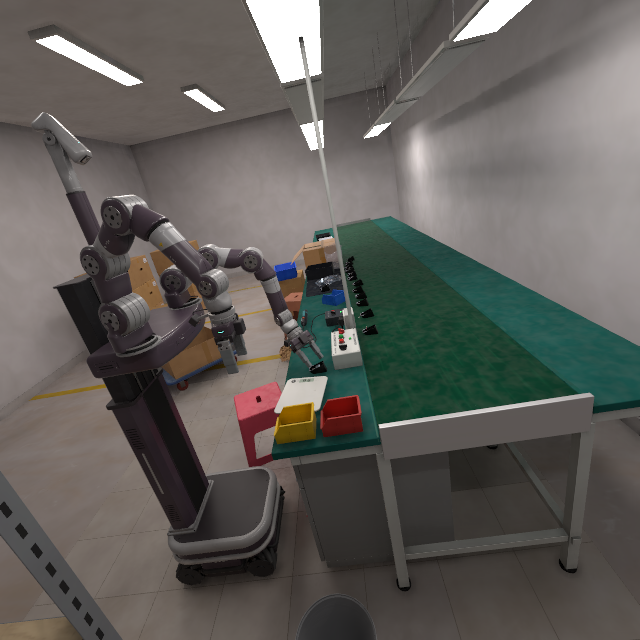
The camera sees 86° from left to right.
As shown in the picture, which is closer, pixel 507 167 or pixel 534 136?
pixel 534 136

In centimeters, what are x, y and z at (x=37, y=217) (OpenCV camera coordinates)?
(-338.8, -122.9, 407.9)

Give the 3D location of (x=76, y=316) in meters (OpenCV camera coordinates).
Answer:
(-0.778, -0.011, 1.087)

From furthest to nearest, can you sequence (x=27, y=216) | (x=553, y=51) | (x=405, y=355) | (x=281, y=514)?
(x=27, y=216) → (x=553, y=51) → (x=281, y=514) → (x=405, y=355)

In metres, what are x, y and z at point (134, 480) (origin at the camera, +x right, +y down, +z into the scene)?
(-1.168, 1.010, 2.141)

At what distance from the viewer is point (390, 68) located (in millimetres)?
4997

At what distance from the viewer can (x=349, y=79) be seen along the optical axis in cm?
511.1

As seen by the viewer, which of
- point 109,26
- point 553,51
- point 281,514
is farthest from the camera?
point 109,26

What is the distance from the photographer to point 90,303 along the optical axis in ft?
3.569

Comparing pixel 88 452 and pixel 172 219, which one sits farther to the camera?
pixel 172 219

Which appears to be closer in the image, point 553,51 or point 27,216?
point 553,51

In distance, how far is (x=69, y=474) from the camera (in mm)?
2321

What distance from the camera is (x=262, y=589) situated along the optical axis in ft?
4.595

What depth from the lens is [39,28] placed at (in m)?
2.301

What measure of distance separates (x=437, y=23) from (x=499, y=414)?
13.025 ft

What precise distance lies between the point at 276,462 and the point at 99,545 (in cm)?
97.1

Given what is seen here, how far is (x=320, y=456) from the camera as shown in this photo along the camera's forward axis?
1.059 meters

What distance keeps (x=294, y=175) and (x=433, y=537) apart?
6.373 meters

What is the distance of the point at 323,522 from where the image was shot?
4.350ft

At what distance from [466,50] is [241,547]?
8.560 feet

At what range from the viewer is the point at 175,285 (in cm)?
129.8

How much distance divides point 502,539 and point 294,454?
0.838 metres

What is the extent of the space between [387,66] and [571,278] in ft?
14.572
